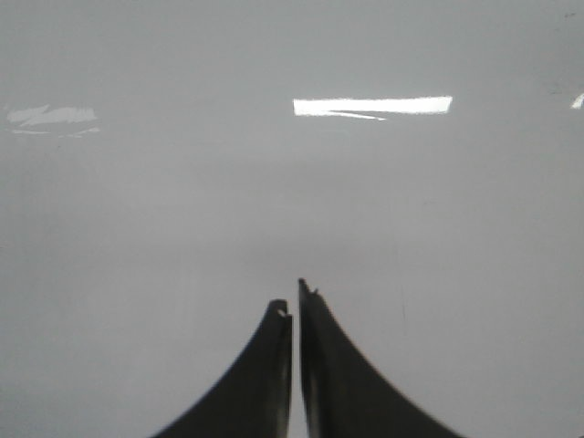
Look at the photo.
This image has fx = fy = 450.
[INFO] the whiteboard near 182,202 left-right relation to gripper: Left
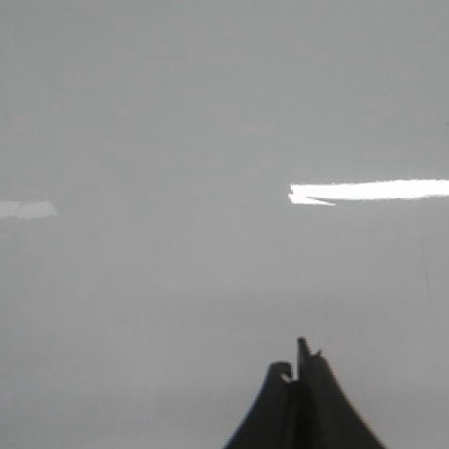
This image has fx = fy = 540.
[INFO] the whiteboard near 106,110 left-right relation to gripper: Left
